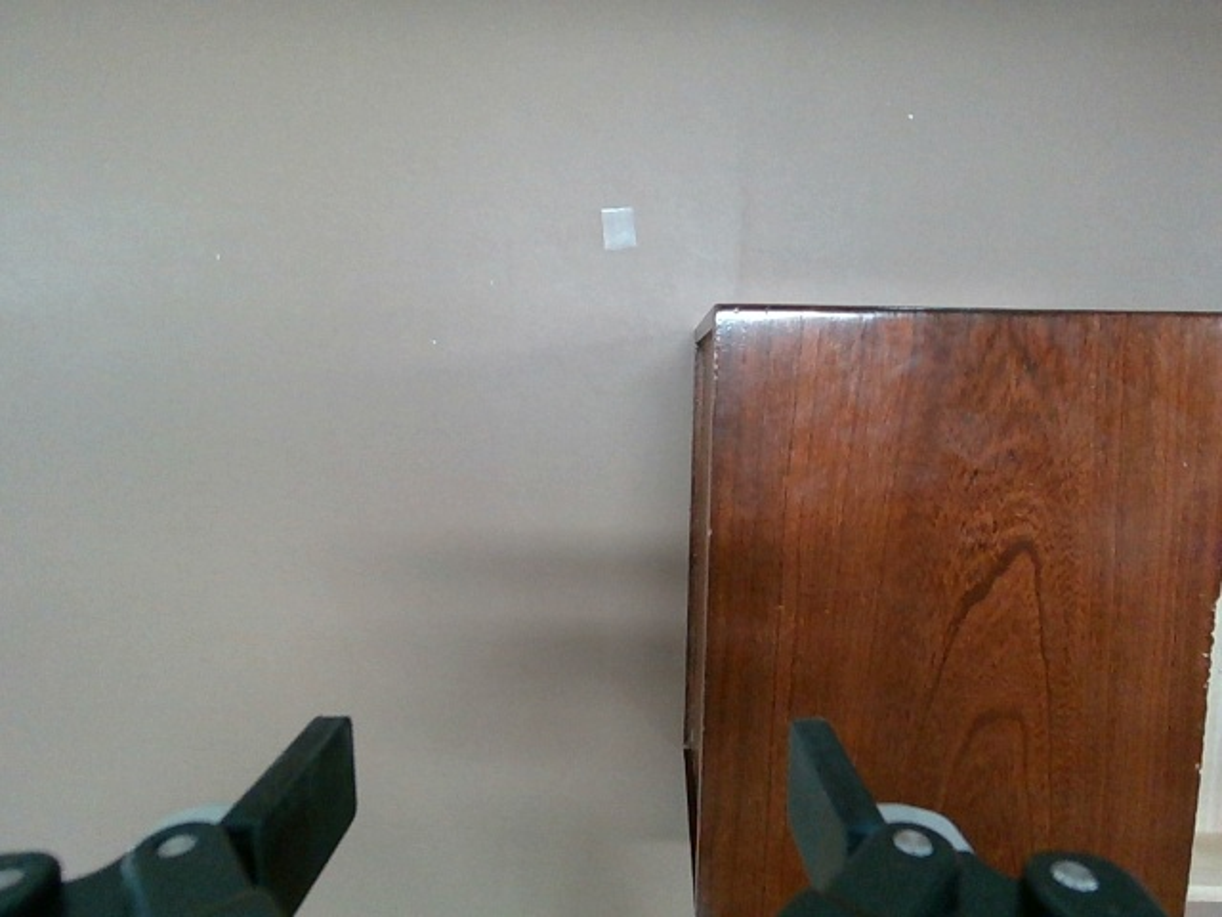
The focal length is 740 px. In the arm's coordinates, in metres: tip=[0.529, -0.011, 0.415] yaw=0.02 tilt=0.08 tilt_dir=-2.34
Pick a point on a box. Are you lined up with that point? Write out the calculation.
Box: at (953, 610)
Where the gripper would land: (635, 467)
Error right in the image: about 0.168 m
Error up in the image: about -0.044 m
Image right, in the arm's axes = (cos(yaw), sin(yaw)) = (cos(0.02), sin(0.02)) = (1.000, 0.020)
Image up, in the arm's axes = (-sin(yaw), cos(yaw)) = (-0.020, 1.000)
Move = error right * image right + error up * image up = 0.168 * (1.000, 0.020) + (-0.044) * (-0.020, 1.000) = (0.169, -0.041) m
Goal = tip + move = (0.529, -0.011) + (0.169, -0.041) = (0.698, -0.052) m
Length of the move = sqrt(0.169^2 + (-0.041)^2) = 0.174 m
Lined up (within 0.02 m)? 0.174 >= 0.02, so no
